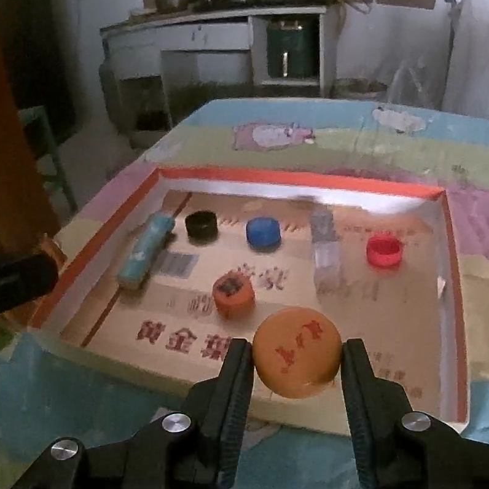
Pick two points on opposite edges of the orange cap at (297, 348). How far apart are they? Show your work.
Actual size ≈ 3.0 cm
Edge pixels: (297, 307), (297, 398)
Size in pixels = 398 − 307 = 91 px
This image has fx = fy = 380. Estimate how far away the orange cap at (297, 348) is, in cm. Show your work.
Distance = focal length × actual size ÷ size in pixels = 380 × 3.0 ÷ 91 = 12.5 cm
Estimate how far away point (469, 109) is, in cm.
127.5
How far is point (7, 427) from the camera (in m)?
0.189
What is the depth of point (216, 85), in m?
1.955
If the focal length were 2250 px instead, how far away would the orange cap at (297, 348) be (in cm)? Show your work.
Distance = focal length × actual size ÷ size in pixels = 2250 × 3.0 ÷ 91 = 74.2 cm
